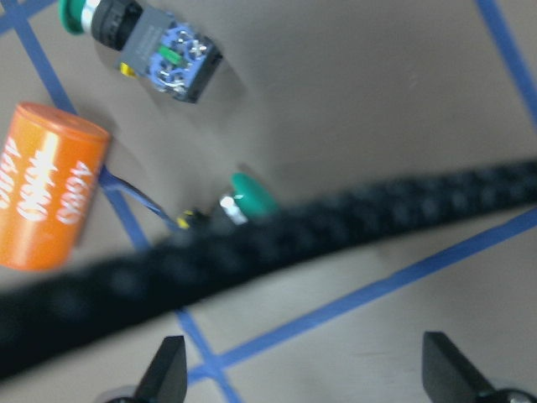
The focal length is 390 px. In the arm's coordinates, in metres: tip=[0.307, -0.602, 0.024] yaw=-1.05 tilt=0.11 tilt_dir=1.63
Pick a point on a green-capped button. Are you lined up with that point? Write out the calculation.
Green-capped button: at (254, 201)
Where the gripper would land: (304, 301)
Gap right in the picture: about -0.025 m
Gap up in the picture: about 0.056 m
Picture right, in the arm's axes = (cos(yaw), sin(yaw)) = (cos(-1.05), sin(-1.05)) = (0.498, -0.867)
Picture up, in the arm's axes = (-sin(yaw), cos(yaw)) = (0.867, 0.498)
Move = gap right * picture right + gap up * picture up = -0.025 * (0.498, -0.867) + 0.056 * (0.867, 0.498) = (0.036, 0.050) m
New position = tip + move = (0.307, -0.602) + (0.036, 0.050) = (0.343, -0.552) m
Length of the move = sqrt(0.036^2 + 0.050^2) = 0.062 m
Lined up (within 0.02 m)? 0.062 >= 0.02, so no
